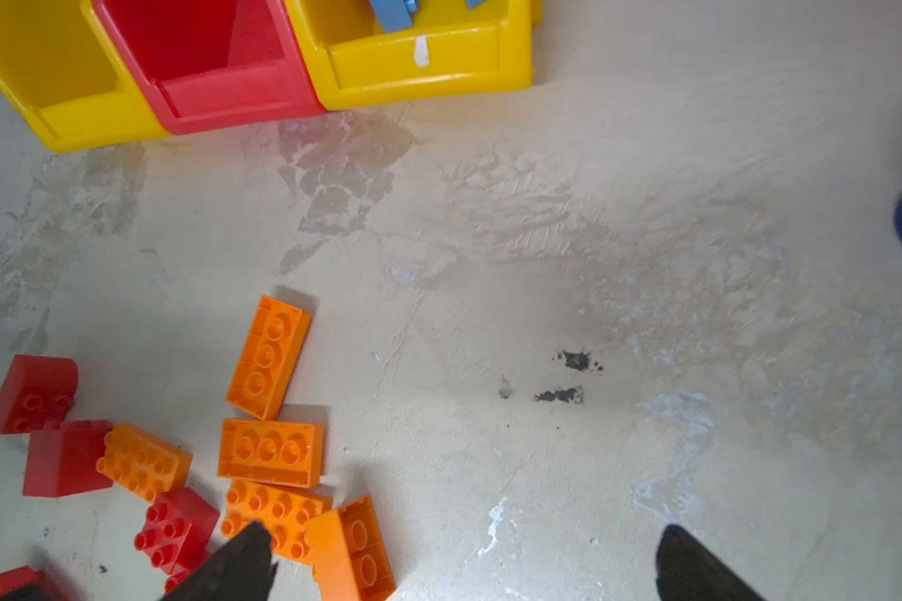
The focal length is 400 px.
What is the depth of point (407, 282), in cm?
22.9
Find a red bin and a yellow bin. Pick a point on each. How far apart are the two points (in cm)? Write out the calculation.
Red bin: at (207, 45), depth: about 27.7 cm
Yellow bin: at (465, 50), depth: about 19.3 cm
Gap in the image plane: about 19.0 cm
Depth gap = 27.7 - 19.3 = 8.4 cm
Total distance = sqrt(gap in the image plane^2 + depth gap^2) = sqrt(19.0^2 + 8.4^2) = 20.8 cm
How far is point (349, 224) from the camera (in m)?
0.246
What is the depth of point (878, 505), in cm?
15.7
